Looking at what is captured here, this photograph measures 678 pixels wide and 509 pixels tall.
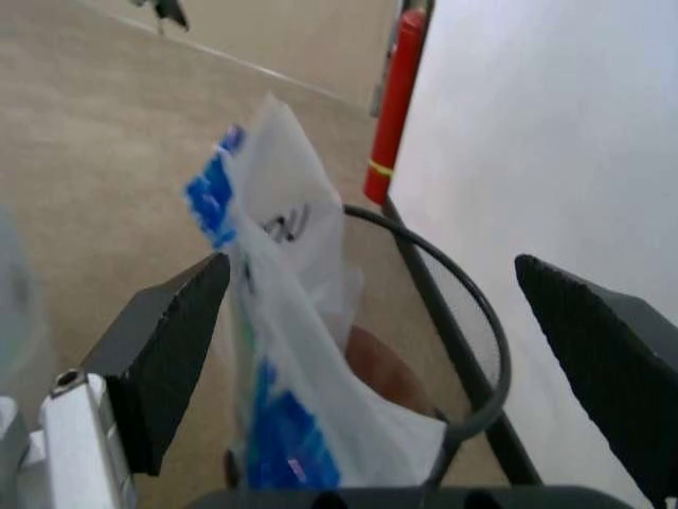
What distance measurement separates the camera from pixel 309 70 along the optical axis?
6.893 feet

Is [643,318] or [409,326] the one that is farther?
[409,326]

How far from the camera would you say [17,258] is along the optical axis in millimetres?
323

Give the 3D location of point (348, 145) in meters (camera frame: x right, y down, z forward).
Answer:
(0.055, -0.353, 1.497)

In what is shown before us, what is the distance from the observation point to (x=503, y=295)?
57.4cm

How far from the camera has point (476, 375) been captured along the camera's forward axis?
620mm

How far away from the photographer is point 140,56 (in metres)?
1.728

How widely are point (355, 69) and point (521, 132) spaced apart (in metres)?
1.672

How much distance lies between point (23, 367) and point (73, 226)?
495mm

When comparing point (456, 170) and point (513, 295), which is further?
point (456, 170)

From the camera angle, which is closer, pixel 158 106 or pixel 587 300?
pixel 587 300

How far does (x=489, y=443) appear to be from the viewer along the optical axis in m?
0.561

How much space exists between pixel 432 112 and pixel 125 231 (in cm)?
73.0

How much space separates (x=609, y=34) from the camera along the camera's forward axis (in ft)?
1.426

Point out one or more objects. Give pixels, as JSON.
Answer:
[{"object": "garbage bag", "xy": [281, 318]}]

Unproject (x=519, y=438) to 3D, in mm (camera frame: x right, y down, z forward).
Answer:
(280, 209, 520)

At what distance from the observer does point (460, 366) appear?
660 millimetres

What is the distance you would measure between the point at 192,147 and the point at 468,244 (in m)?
0.882
